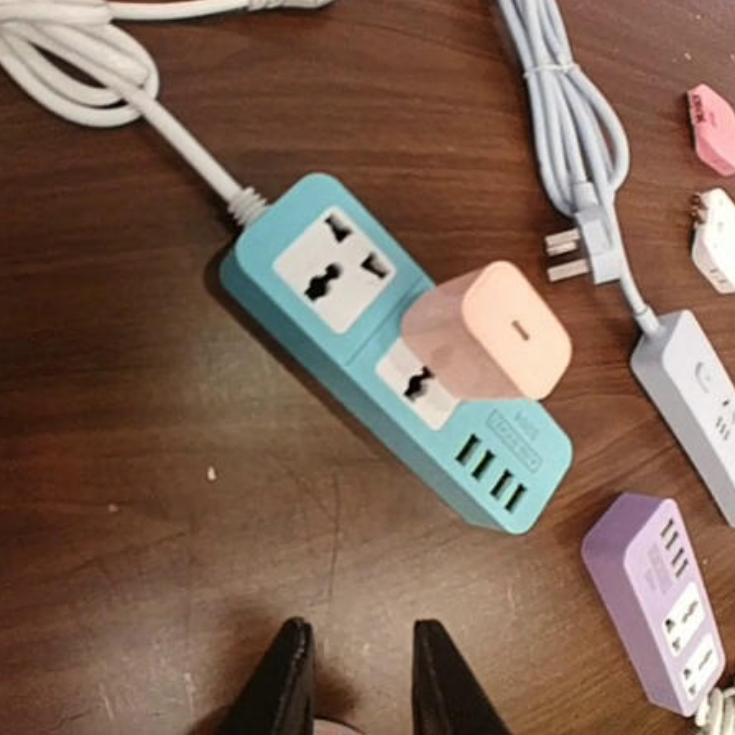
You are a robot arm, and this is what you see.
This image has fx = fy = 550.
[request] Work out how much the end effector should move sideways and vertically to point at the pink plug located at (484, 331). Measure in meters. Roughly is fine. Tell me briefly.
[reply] Adjust 0.03 metres right and 0.03 metres up.
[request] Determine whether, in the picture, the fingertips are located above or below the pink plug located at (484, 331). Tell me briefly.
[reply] In the picture, the fingertips are below the pink plug located at (484, 331).
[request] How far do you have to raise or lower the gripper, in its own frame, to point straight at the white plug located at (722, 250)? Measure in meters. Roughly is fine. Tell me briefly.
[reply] A correction of 0.02 metres up.
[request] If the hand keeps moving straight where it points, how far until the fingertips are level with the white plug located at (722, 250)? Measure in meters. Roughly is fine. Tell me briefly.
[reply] Roughly 0.26 metres ahead of the tips.
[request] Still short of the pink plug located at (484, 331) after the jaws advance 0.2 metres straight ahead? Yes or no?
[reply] No
